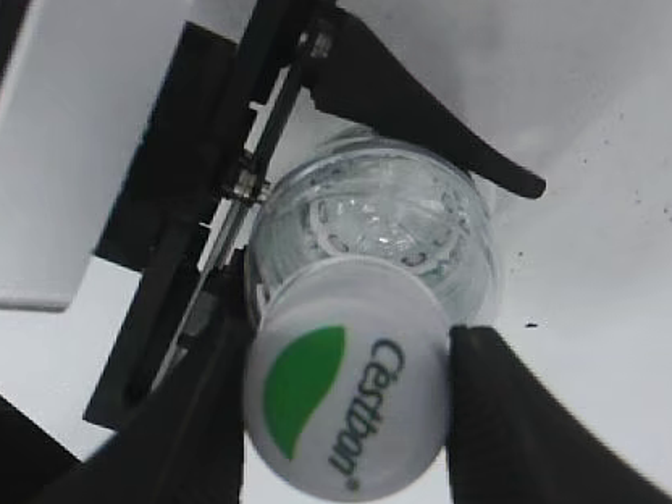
**Question:** What is the depth value of the spot at pixel (18, 225)? Measure in mm.
**Answer:** 124 mm

**Question:** Relative to the camera, is the straight black rail at (243, 155) nearer than the spot at pixel (131, 44)?
**Answer:** nope

**Question:** dist the straight black rail at (243, 155) to the spot at pixel (579, 238)? Measure in mm.
**Answer:** 140 mm

